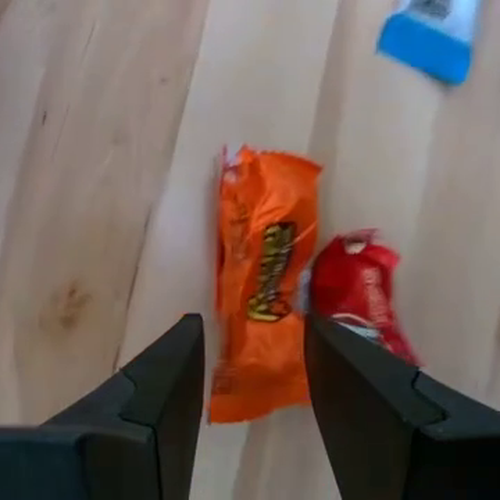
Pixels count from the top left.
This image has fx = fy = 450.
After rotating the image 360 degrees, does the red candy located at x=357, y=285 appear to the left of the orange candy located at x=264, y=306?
no
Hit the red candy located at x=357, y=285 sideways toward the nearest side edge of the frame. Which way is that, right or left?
right
